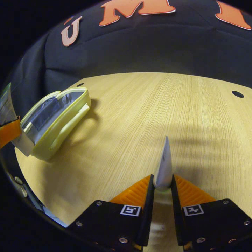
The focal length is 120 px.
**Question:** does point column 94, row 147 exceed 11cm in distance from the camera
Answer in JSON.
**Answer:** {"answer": true}

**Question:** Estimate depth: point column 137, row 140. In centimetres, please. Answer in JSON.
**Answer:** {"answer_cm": 23.5}

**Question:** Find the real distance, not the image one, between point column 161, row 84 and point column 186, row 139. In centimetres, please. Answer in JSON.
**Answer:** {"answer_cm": 29.3}

